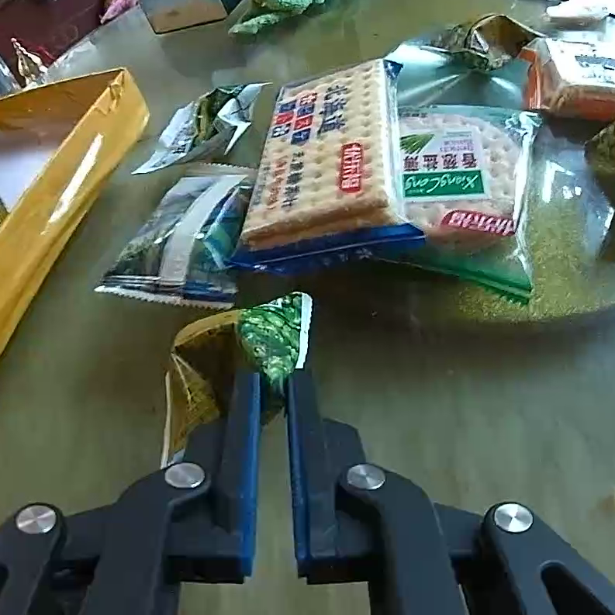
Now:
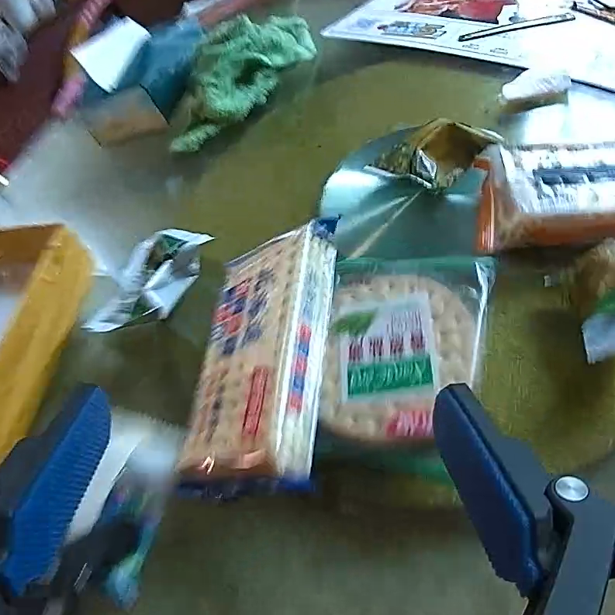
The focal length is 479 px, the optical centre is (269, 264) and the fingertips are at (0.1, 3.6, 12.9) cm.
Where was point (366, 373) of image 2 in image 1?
[421, 180]
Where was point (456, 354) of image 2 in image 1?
[505, 174]
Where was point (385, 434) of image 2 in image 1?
[439, 228]
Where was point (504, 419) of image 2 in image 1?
[547, 250]
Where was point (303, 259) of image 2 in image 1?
[380, 78]
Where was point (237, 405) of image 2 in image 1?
[324, 174]
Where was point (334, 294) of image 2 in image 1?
[395, 120]
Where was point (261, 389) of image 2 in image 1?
[357, 157]
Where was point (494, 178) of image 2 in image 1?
[539, 62]
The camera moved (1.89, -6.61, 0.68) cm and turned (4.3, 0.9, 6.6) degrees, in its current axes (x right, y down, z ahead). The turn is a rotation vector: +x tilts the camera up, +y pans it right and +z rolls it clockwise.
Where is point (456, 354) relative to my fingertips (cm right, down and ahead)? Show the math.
Same point in image 1: (505, 174)
Lens distortion: too large to triangulate
Depth by eye ≈ 16.3 cm
Right of the camera ≈ 6.8 cm
Down from the camera ≈ 3.3 cm
From the fingertips = (right, down, depth) − fingertips = (6.8, 3.3, 16.3) − (0.1, 3.6, 12.9) = (6.7, -0.3, 3.4) cm
Between the fingers? no
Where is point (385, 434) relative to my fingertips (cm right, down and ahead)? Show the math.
Same point in image 1: (439, 228)
Lens distortion: too large to triangulate
Depth by eye ≈ 15.4 cm
Right of the camera ≈ 4.0 cm
Down from the camera ≈ 5.9 cm
From the fingertips = (right, down, depth) − fingertips = (4.0, 5.9, 15.4) − (0.1, 3.6, 12.9) = (3.9, 2.3, 2.5) cm
Between the fingers? no
